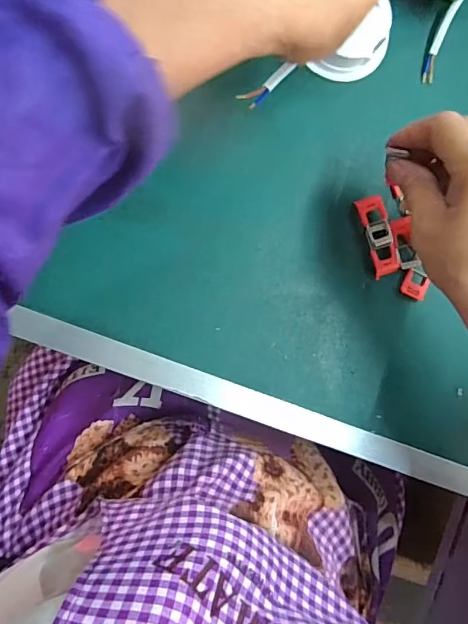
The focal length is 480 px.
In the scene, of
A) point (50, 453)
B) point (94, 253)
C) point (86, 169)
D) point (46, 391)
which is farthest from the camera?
point (46, 391)

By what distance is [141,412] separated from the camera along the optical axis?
0.423m

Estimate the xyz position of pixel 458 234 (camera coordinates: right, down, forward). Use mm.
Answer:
(116, -40, 247)

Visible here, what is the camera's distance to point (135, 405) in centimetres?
41.9

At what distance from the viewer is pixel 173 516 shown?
0.906ft

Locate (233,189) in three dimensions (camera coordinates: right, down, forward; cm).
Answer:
(-0.1, -8.8, 34.1)

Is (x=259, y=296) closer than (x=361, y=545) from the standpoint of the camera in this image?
Yes

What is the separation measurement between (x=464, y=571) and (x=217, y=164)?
460mm

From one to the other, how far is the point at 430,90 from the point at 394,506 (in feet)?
1.293

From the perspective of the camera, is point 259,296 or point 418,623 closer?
point 259,296

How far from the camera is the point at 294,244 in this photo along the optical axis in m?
0.351

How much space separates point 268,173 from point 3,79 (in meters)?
0.213

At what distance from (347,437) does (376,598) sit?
6.77 inches

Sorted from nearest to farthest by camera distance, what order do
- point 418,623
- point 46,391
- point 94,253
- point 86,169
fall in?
point 86,169 < point 94,253 < point 46,391 < point 418,623

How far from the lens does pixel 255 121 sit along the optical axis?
0.342m

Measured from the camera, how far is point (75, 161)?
0.582ft

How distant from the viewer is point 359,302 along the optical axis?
35.5 centimetres

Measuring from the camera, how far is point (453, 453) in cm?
35.5

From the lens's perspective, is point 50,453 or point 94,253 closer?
point 94,253

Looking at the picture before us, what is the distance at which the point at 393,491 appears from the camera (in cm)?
50.0

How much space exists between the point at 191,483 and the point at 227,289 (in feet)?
0.472

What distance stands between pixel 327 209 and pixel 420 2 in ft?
0.562

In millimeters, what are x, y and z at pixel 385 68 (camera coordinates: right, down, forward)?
(113, -182, 355)
